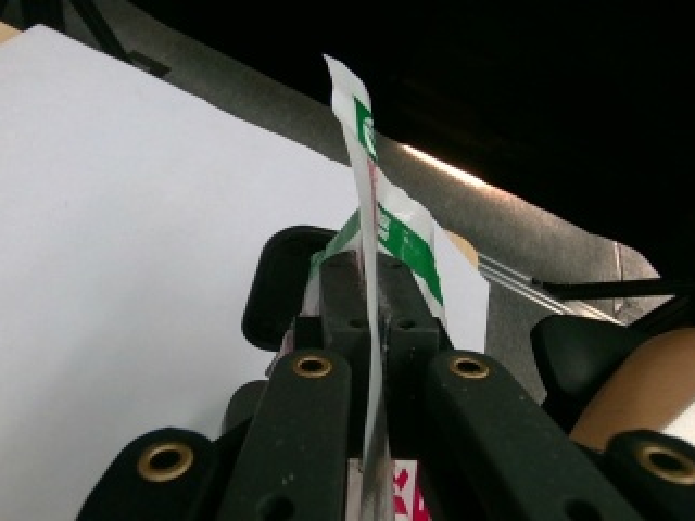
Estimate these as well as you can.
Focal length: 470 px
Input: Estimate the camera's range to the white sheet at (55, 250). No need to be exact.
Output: 32 centimetres.
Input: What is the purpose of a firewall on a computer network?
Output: A firewall monitors network traffic and blocks connections that its rules do not permit.
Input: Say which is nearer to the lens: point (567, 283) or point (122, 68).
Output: Point (122, 68).
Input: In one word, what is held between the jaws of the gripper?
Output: Packet
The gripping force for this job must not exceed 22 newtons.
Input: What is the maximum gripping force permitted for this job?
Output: The maximum permitted gripping force is 22 newtons.
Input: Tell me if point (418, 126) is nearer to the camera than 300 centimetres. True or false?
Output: True.
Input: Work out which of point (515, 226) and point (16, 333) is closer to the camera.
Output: Point (16, 333).
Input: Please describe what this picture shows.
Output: A black gripper holds a white packet with green markings near a large white surface, with a grey floor and dark areas in the background.
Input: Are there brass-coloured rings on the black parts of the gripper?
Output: Yes, there are.
